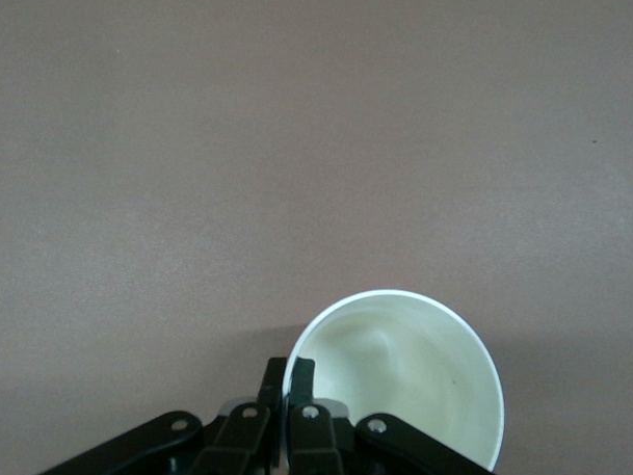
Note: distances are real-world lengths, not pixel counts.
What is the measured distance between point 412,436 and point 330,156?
16.3cm

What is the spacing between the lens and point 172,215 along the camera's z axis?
22.3cm

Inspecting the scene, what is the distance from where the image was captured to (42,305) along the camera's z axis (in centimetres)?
21.2

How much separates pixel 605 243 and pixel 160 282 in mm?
253

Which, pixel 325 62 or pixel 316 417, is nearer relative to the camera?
pixel 316 417

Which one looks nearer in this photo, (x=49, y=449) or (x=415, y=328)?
(x=415, y=328)

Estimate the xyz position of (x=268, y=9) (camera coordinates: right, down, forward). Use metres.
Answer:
(-0.029, -0.140, 0.249)

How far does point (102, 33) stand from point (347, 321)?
222 mm

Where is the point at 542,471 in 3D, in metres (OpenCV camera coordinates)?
(0.118, 0.123, 0.207)

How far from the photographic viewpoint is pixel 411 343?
0.616 ft

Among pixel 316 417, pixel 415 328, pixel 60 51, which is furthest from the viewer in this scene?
pixel 60 51

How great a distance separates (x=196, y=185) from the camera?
0.744 ft

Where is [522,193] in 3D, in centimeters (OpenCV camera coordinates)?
(12.0, -2.5, 23.5)

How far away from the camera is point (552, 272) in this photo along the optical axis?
227 millimetres

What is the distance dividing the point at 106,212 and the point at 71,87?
0.259 feet

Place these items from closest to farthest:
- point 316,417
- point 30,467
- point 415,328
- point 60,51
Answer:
point 316,417 → point 415,328 → point 30,467 → point 60,51

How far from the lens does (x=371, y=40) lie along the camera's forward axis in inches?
9.76

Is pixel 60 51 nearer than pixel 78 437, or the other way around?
pixel 78 437

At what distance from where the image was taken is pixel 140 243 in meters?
0.220

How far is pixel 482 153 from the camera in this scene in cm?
23.8

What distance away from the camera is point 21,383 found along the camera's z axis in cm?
20.4

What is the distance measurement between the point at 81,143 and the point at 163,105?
5.1cm

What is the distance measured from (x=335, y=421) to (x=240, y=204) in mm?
140
